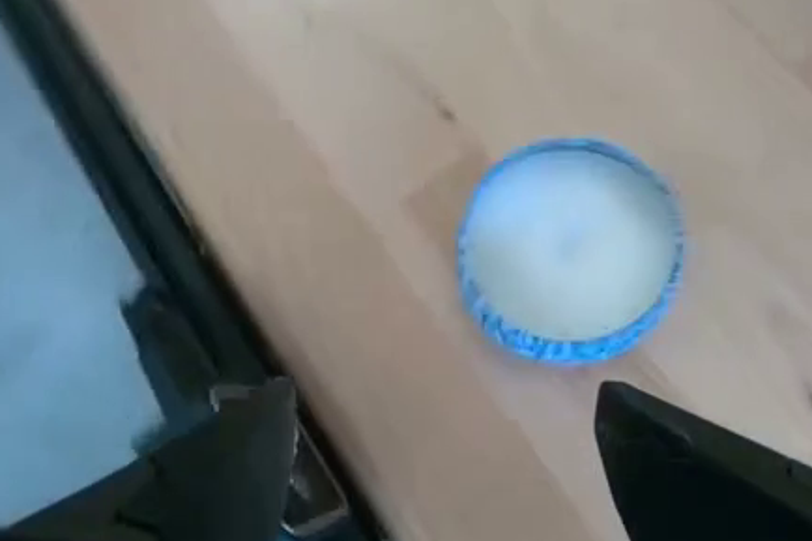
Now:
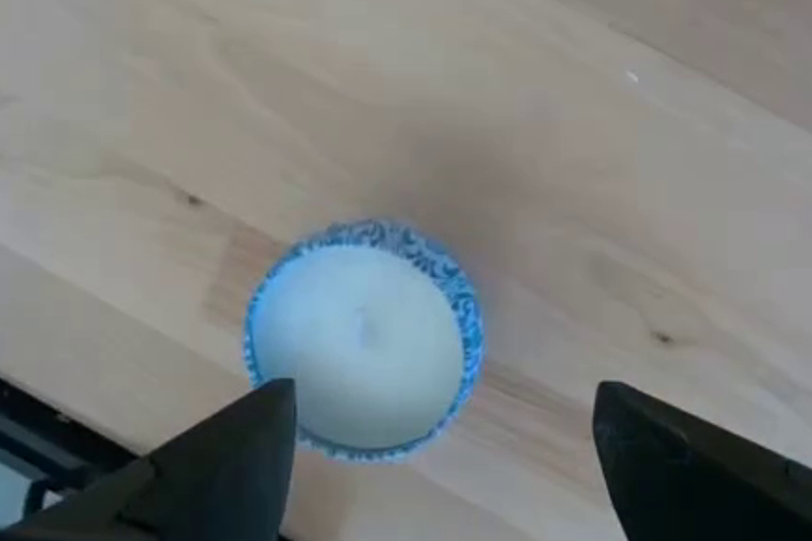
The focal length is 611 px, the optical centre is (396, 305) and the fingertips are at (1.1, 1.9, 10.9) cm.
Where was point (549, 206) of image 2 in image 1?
[751, 244]
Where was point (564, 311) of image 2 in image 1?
[730, 340]
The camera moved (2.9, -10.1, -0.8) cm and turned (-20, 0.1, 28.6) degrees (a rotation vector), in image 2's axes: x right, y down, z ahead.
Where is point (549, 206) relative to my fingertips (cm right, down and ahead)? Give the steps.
In image 1: (751, 244)
Lens distortion: small
Corrected for the turn = (751, 244) rotated by (20, -0.1, -28.6) degrees = (665, -179)
Shift in y = -179 − 206 = -385 px
Pixels from centre = -179 − 305 = -484 px
Depth = (focal length × move down − pixels from centre × move ahead) ÷ shift = (611 × (-10.1) − (-484) × (-0.8)) ÷ (-385) = (-6171.1 − 387.2) ÷ (-385) = -6558.3 ÷ (-385) = 17.0 cm
Right of the camera = (x − centre x) × depth ÷ focal length = (549 − 396) × 17.0 ÷ 611 = 4.3 cm
Down from the camera = (y − centre y) × depth ÷ focal length = (206 − 305) × 17.0 ÷ 611 = -2.8 cm
Offset = (right, down, depth) − fingertips = (4.3, -2.8, 17.0) − (1.1, 1.9, 10.9) = (3.2, -4.7, 6.1) cm
Would closing now pinch that exact spot? no
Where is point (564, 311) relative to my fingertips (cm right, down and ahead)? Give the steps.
In image 1: (730, 340)
Lens distortion: small
Corrected for the turn = (730, 340) rotated by (20, -0.1, -28.6) degrees = (678, -54)
Shift in y = -54 − 311 = -365 px
Pixels from centre = -54 − 305 = -359 px
Depth = (focal length × move down − pixels from centre × move ahead) ÷ shift = (611 × (-10.1) − (-359) × (-0.8)) ÷ (-365) = (-6171.1 − 287.2) ÷ (-365) = -6458.3 ÷ (-365) = 17.7 cm
Right of the camera = (x − centre x) × depth ÷ focal length = (564 − 396) × 17.7 ÷ 611 = 4.9 cm
Down from the camera = (y − centre y) × depth ÷ focal length = (311 − 305) × 17.7 ÷ 611 = 0.2 cm
Offset = (right, down, depth) − fingertips = (4.9, 0.2, 17.7) − (1.1, 1.9, 10.9) = (3.8, -1.7, 6.8) cm
Would closing now pinch that exact spot? no
